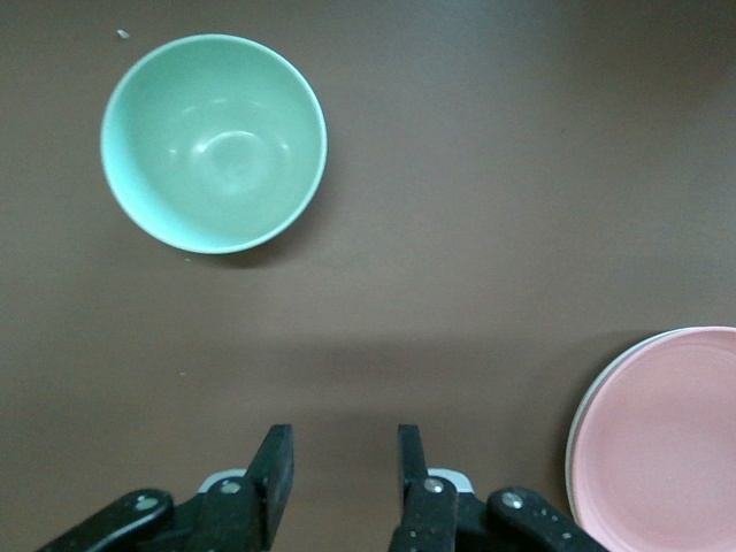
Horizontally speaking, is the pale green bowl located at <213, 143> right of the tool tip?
no
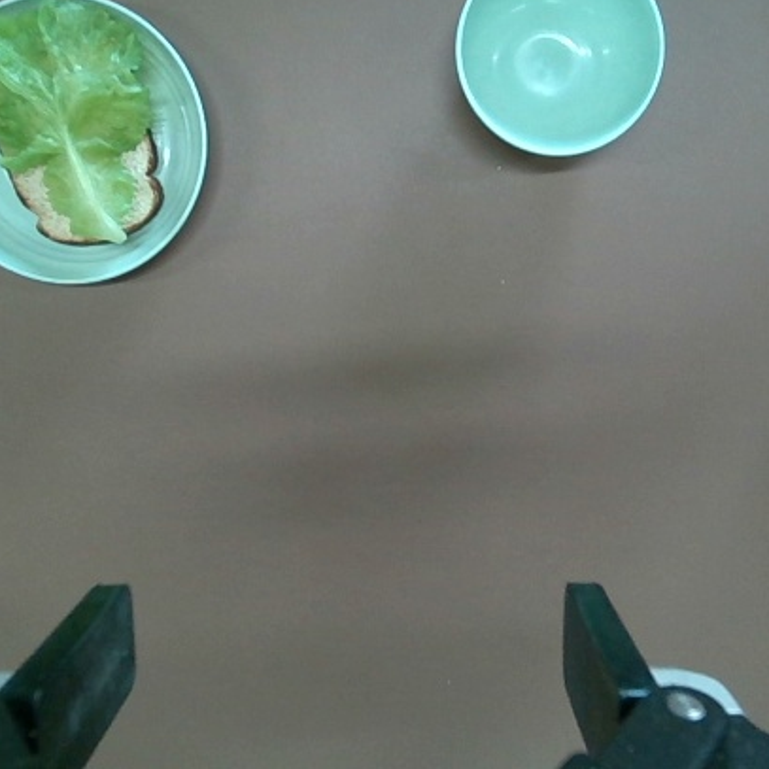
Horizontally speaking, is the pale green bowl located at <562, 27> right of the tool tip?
yes
